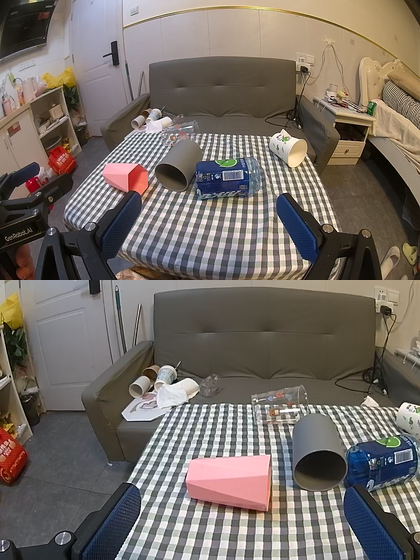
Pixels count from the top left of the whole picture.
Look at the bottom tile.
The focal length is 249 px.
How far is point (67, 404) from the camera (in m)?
1.524
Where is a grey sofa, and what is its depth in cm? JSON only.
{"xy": [263, 349], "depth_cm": 117.1}
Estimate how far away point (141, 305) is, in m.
1.197
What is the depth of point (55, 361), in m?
1.363
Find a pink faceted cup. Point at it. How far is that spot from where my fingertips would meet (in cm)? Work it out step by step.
Where the fingertips would meet: at (241, 479), depth ≈ 13.1 cm
Pink faceted cup: at (229, 482), depth ≈ 26.6 cm
Ahead = object depth − fingertip depth = 26.6 − 13.1 = 13.5 cm
Right of the fingertips ≈ -1.2 cm
Down from the fingertips ≈ 3.9 cm
Straight-line distance = √(ahead² + right² + down²) = √(13.5² + (-1.2)² + 3.9²) = 14.1 cm
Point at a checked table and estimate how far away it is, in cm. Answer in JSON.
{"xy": [235, 546], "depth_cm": 24.1}
